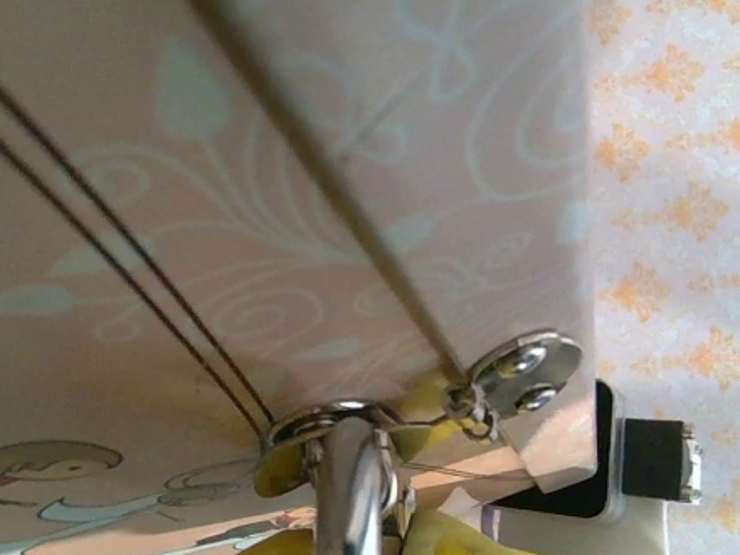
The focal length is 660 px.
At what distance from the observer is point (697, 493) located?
0.644 feet

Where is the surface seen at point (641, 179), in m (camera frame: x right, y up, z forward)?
(0.268, 0.096, 0.661)

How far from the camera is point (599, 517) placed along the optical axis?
0.182m

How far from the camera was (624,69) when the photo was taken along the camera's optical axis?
68.1 cm

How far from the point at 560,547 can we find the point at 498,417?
0.125 metres

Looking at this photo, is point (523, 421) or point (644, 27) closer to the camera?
point (523, 421)

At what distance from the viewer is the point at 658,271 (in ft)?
2.110

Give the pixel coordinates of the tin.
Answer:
[170, 163]

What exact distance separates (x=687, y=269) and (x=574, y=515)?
522 millimetres

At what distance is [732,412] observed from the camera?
610mm

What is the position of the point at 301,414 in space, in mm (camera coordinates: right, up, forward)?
(-8, -16, 75)

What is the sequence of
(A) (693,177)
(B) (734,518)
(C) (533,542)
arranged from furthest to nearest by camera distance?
1. (A) (693,177)
2. (B) (734,518)
3. (C) (533,542)

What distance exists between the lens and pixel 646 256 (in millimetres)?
648

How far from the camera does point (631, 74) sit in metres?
0.679

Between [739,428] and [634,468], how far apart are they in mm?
502

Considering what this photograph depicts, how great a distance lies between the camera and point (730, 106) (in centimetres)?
65.6

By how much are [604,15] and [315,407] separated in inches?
28.45

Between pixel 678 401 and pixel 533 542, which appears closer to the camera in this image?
pixel 533 542
